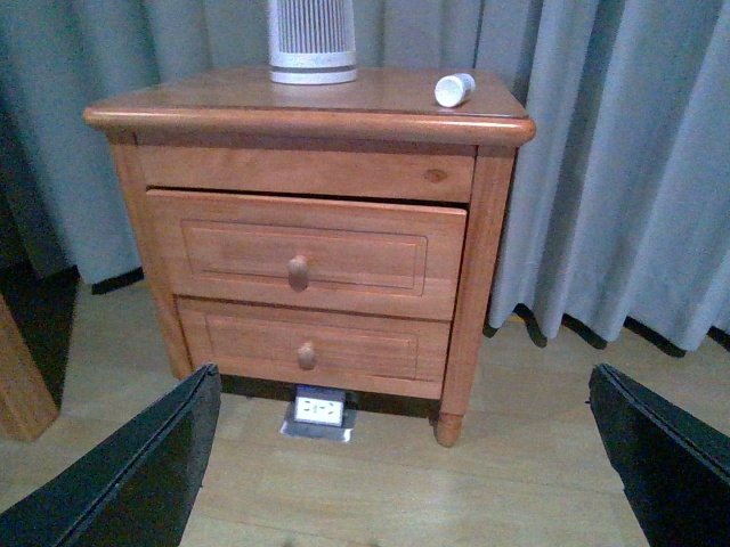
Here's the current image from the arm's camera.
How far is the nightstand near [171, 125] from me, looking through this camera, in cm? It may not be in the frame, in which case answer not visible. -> 49.2 centimetres
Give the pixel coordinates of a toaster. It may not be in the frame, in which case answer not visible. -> not visible
